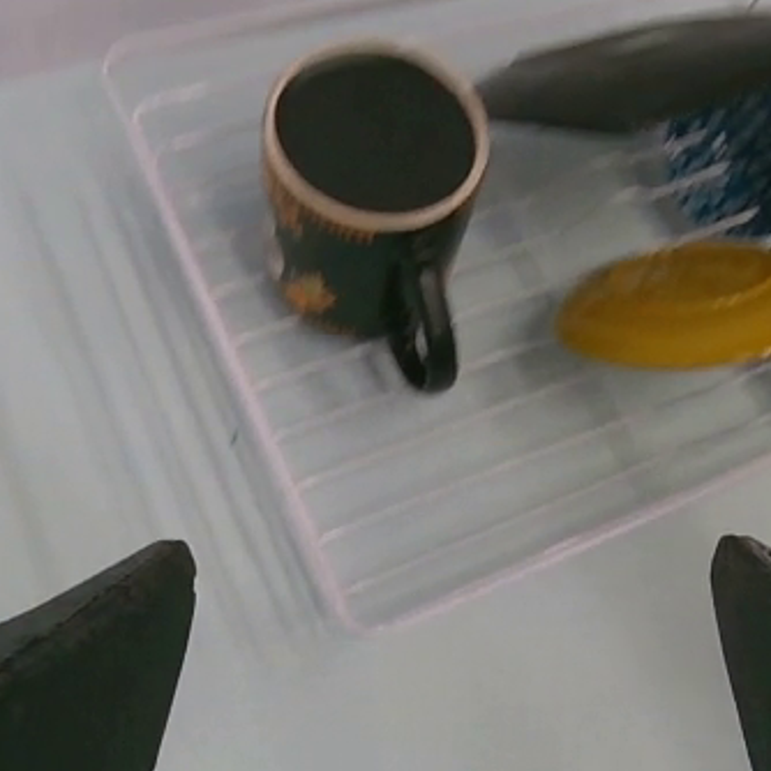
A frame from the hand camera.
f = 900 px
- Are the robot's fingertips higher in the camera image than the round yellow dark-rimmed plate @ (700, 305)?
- No
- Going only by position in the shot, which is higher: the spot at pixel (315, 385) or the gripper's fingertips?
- The spot at pixel (315, 385)
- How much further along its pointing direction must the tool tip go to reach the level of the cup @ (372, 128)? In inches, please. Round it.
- Roughly 12 in
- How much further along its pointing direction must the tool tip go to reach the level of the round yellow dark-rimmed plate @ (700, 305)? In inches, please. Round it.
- Roughly 10 in
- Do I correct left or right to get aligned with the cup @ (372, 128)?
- Left
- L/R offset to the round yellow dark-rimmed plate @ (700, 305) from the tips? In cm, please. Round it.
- 12 cm right
